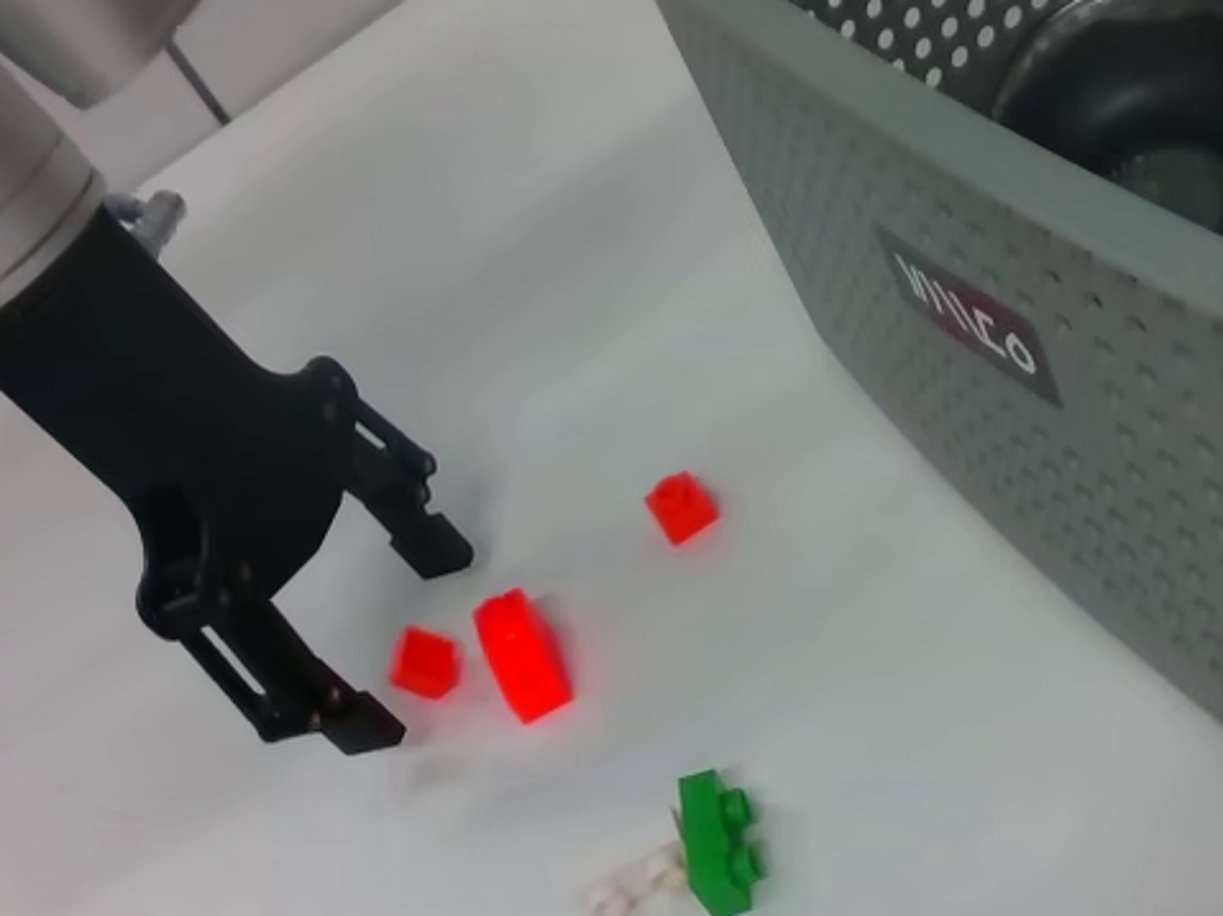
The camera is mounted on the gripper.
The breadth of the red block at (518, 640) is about 2cm.
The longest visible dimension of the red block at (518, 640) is 3cm.
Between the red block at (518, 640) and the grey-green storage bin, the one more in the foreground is the grey-green storage bin.
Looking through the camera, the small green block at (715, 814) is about 36cm away.
